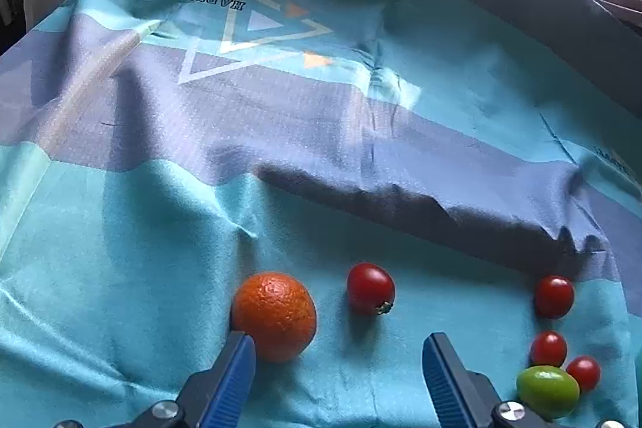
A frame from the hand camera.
(1) To slip past the green fruit at x=546, y=388 without contact, should the gripper travel along the right or left part of the frame?
Solution: Left
(2) Suppose the photo is turned upside down. Does the red tomato at x=369, y=285 end up nearer the top than the green fruit at x=546, y=388?
Solution: No
